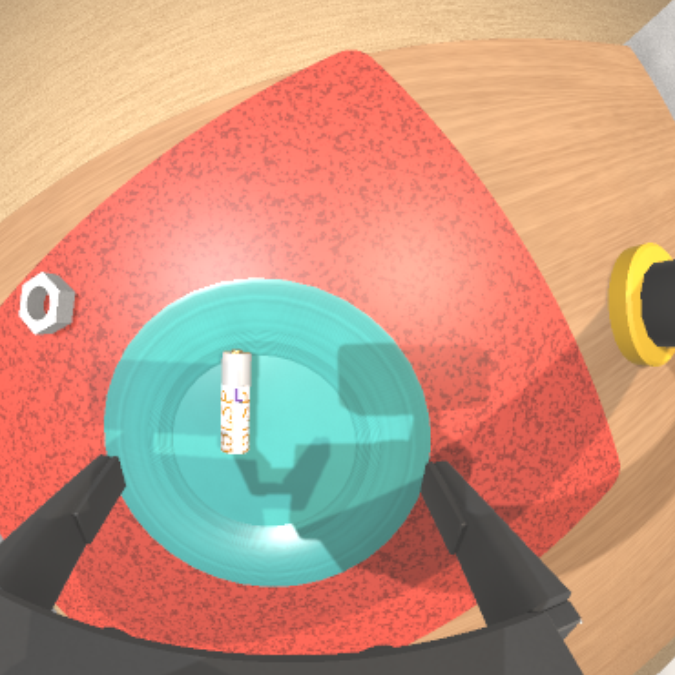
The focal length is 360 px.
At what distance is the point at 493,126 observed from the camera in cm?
19.2

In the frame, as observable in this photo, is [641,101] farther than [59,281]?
Yes

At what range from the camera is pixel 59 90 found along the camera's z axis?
31.77 inches

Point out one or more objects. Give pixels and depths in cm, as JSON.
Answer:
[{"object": "nut", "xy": [37, 298], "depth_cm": 16.1}, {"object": "battery", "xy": [236, 402], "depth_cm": 16.2}, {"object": "plate", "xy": [303, 442], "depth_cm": 18.2}]

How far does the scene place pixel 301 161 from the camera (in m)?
0.18

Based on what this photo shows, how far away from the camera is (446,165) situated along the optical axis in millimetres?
188

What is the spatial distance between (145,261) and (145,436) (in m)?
0.10

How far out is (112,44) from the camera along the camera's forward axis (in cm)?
82.0

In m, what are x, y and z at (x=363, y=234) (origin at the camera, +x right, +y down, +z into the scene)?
(0.015, -0.055, 0.185)

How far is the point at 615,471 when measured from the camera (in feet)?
0.69

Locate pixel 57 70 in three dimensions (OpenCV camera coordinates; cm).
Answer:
(-107.1, -105.1, 79.8)

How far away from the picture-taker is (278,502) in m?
0.18

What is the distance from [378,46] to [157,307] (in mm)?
1232

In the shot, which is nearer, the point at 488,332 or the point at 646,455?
the point at 488,332

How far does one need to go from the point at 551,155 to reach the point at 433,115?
9.1 centimetres

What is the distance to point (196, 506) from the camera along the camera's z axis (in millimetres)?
175

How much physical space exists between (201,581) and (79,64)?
1608mm

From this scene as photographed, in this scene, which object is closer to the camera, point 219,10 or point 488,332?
point 488,332
